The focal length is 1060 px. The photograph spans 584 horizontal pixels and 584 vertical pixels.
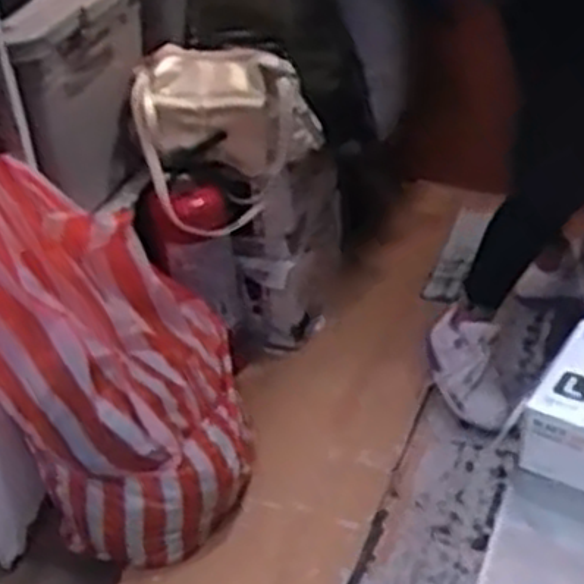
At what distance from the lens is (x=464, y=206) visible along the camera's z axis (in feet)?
8.371

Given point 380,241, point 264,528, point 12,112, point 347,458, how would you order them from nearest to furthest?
point 12,112 < point 264,528 < point 347,458 < point 380,241

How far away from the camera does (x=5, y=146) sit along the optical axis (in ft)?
5.269

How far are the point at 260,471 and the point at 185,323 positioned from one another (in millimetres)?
333

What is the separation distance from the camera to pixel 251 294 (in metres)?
2.122

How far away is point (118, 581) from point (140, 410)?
11.03 inches

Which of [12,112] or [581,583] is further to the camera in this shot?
[12,112]

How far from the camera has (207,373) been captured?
1872 millimetres

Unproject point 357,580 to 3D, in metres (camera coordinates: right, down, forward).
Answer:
(0.104, 0.461, 1.663)

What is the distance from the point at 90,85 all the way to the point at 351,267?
870 millimetres

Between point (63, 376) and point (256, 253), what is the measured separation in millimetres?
507

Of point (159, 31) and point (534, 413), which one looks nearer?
point (534, 413)

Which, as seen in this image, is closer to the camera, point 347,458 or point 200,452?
point 200,452

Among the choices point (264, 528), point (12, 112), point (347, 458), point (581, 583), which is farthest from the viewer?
point (347, 458)

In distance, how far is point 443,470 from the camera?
1.817 meters

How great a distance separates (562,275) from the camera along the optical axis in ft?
6.908

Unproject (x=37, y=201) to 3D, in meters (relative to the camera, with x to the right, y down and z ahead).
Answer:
(-0.384, -0.135, 1.637)

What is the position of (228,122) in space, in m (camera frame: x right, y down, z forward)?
(-0.108, -0.289, 1.841)

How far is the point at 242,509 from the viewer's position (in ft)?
5.983

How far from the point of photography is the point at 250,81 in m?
1.794

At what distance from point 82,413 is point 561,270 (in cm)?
99.9

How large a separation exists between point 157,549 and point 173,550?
0.035 meters

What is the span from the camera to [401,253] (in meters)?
2.443
